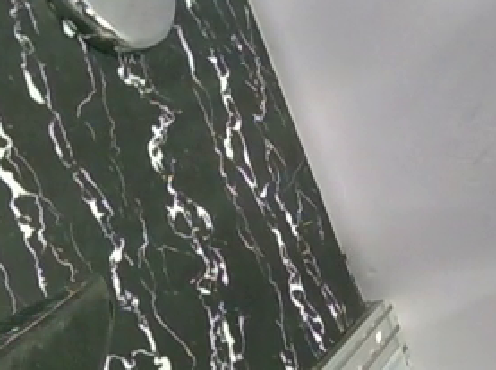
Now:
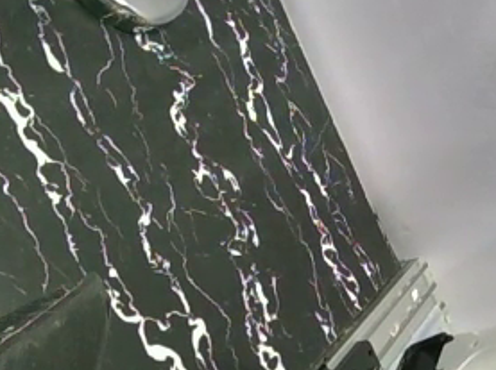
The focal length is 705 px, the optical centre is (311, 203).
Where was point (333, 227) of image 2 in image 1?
[302, 268]
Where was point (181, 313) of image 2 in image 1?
[147, 352]
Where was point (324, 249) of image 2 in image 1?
[293, 289]
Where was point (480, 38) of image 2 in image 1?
[457, 90]
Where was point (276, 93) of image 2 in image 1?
[253, 131]
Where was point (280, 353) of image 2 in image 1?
out of view
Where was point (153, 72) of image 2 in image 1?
[133, 106]
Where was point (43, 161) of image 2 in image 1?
[18, 193]
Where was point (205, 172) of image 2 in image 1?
[178, 208]
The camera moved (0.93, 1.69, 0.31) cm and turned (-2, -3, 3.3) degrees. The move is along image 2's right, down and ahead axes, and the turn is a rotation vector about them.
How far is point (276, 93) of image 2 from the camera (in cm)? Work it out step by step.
In image 1: (253, 131)
Lens distortion: small
Without the rotation = (253, 131) rotated by (2, 3, -3.3) degrees = (285, 109)
Disparity in y = 109 - 93 = 16 px
Pixels from centre = 109 - 203 = -94 px
Depth = (focal length · move down - pixels from centre · move ahead) / disparity = (705 · 1.69 - (-94) · 0.31) / 16 = (1191.45 - (-29.14)) / 16 = 1220.59 / 16 = 76.3 cm
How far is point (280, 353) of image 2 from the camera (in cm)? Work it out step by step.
In image 1: out of view, so can't triangulate
Depth by eye ≈ 64.2 cm
